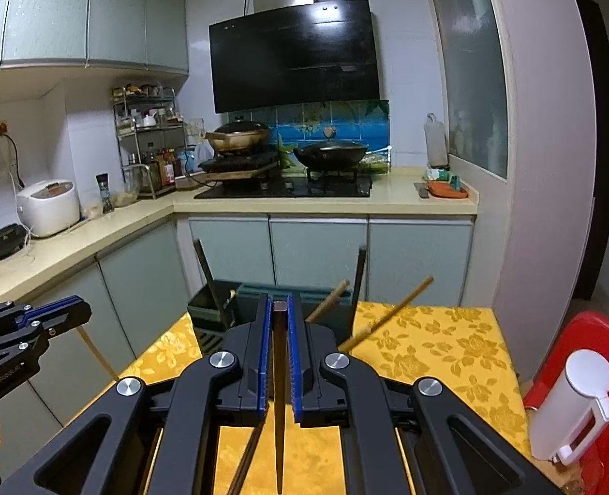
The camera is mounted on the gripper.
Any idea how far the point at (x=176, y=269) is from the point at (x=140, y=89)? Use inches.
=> Approximately 37.3 inches.
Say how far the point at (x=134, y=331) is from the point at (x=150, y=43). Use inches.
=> Around 54.5 inches, point to point.
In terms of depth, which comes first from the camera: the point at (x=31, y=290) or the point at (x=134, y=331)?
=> The point at (x=31, y=290), by the look of it.
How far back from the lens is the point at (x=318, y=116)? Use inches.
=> Maybe 56.1 inches.
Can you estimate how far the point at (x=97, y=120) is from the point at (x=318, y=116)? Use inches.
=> Best guess: 43.9 inches.
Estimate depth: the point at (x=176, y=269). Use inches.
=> It's roughly 48.8 inches from the lens.
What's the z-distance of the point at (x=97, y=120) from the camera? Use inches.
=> Close to 42.4 inches.
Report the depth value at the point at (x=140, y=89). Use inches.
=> 47.2 inches from the camera.
